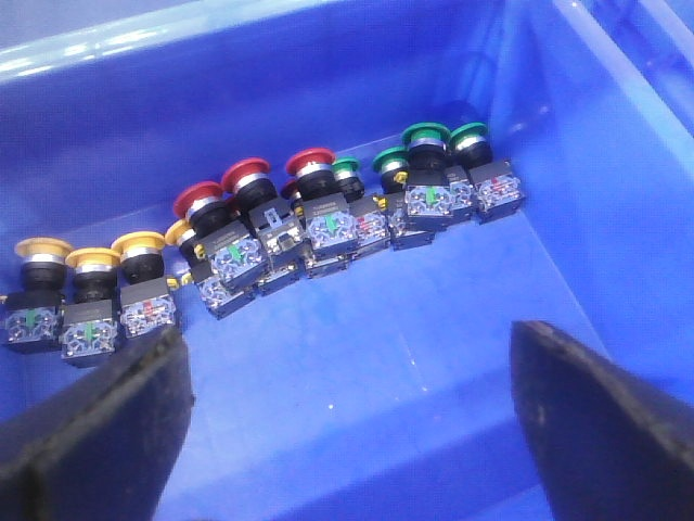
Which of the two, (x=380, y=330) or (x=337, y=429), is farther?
(x=380, y=330)

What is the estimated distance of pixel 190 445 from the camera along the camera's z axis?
360 millimetres

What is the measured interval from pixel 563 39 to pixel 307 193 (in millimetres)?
192

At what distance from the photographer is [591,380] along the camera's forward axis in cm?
7.9

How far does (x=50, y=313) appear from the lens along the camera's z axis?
364 millimetres

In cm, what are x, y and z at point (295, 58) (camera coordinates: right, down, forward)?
(-3.5, -11.7, 35.2)

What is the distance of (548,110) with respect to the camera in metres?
0.364

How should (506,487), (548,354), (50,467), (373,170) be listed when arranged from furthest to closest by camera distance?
1. (373,170)
2. (506,487)
3. (548,354)
4. (50,467)

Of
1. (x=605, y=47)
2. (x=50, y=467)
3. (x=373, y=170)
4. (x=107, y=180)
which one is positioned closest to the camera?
(x=50, y=467)

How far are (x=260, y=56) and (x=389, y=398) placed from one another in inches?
9.74

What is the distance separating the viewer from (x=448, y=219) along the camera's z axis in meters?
0.385

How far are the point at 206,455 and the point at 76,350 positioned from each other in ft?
0.364

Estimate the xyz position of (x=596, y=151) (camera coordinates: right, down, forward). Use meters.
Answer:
(0.154, -0.052, 0.331)

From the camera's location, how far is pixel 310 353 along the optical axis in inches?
15.38

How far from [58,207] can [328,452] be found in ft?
0.853

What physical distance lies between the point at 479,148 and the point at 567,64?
112 mm

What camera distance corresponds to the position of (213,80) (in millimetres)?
343

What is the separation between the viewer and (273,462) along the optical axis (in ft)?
1.173

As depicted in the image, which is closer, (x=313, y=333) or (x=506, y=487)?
(x=506, y=487)

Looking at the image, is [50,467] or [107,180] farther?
[107,180]

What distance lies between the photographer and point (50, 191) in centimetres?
37.3

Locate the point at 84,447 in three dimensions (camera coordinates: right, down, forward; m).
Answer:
(-0.034, 0.027, 0.070)
